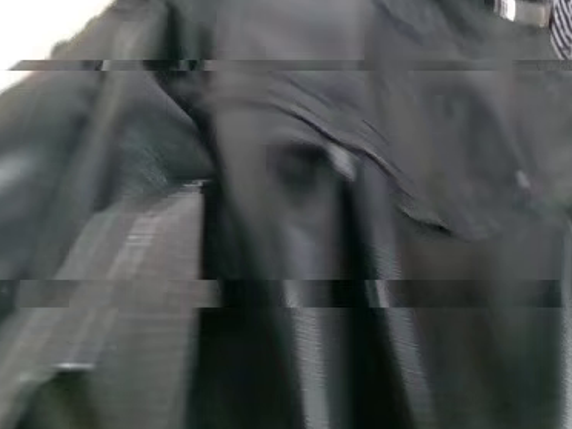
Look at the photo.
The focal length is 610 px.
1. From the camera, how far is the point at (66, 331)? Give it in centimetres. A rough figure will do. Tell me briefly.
The point at (66, 331) appears at a camera distance of 6 cm.
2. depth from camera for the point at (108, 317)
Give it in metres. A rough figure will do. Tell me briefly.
The point at (108, 317) lies at roughly 0.06 m from the camera.
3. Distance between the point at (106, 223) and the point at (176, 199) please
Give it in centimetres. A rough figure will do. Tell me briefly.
Measured in 3D, the distance from the point at (106, 223) to the point at (176, 199) is 1 cm.
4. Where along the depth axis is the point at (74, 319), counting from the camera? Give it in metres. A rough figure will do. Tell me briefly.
Seen from the camera, the point at (74, 319) lies at a depth of 0.06 m.
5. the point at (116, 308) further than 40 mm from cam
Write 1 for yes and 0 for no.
1
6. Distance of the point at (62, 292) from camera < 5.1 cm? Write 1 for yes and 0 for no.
0
